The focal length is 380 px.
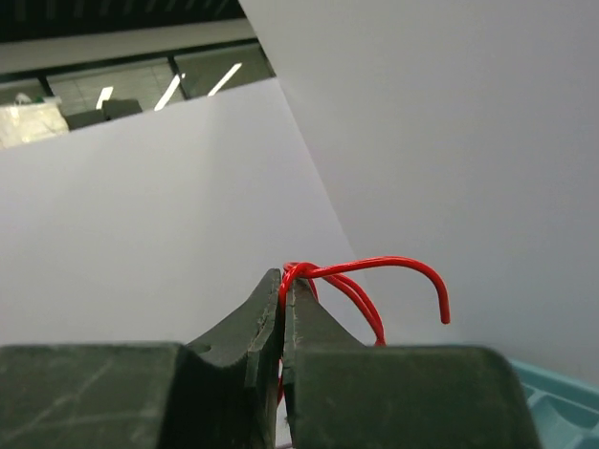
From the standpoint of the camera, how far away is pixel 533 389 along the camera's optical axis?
753 mm

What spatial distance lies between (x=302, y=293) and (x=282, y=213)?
0.903m

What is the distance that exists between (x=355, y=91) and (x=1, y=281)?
0.816 m

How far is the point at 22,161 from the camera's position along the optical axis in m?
0.728

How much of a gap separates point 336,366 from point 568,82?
27.63 inches

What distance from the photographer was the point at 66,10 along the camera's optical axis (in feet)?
10.509

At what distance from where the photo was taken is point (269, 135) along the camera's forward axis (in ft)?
3.337

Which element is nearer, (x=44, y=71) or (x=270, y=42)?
(x=270, y=42)

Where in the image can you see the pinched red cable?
(385,260)

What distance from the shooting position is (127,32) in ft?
12.220

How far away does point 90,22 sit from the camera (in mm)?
3429

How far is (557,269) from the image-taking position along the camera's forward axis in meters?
0.697

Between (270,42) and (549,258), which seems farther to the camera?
(270,42)

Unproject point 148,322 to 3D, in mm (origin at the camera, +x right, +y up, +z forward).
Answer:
(-326, -212, 812)

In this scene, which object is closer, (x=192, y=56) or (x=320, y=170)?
(x=320, y=170)

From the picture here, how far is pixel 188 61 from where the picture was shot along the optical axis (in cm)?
399.9

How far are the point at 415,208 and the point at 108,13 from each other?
12.245 feet

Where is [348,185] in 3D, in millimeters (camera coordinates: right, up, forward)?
(132, 103, 1017)
